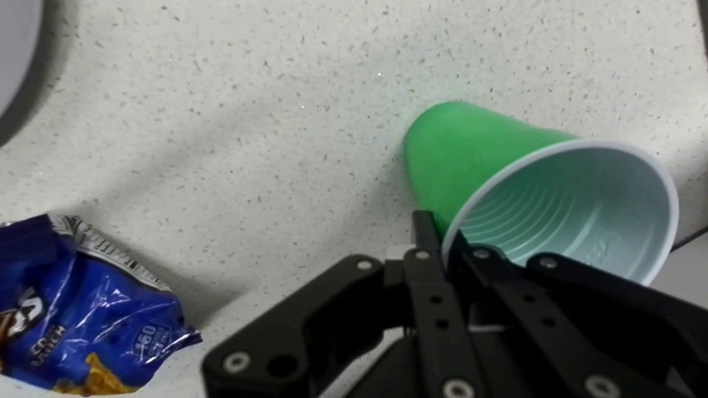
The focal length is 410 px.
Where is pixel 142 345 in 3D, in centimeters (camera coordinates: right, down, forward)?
(-10.9, 7.4, 20.6)

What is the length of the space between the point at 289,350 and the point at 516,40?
20.8cm

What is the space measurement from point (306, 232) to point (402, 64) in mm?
118

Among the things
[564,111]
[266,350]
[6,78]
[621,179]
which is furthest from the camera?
[564,111]

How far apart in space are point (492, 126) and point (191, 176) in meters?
0.166

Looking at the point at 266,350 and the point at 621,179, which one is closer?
the point at 266,350

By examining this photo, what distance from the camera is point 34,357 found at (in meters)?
0.197

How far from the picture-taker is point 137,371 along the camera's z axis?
0.670 feet

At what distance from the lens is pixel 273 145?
23.2cm

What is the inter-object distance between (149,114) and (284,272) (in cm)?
12.7

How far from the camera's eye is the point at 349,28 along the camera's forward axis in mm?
209

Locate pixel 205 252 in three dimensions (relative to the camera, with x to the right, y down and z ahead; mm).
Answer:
(-97, 34, 259)

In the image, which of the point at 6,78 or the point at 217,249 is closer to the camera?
the point at 6,78

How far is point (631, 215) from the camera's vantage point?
15.9cm

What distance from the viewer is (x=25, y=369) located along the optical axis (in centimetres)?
19.4

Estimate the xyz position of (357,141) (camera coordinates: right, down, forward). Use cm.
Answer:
(0.0, -3.4, 23.8)

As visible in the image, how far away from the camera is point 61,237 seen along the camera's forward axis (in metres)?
0.208

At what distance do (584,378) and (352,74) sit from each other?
18.4cm

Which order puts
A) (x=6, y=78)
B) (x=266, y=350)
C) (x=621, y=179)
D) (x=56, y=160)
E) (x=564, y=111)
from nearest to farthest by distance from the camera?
(x=266, y=350) → (x=621, y=179) → (x=6, y=78) → (x=56, y=160) → (x=564, y=111)

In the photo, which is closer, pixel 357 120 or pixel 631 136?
pixel 357 120

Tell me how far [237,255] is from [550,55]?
224mm

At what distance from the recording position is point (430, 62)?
223mm

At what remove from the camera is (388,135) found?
0.239m
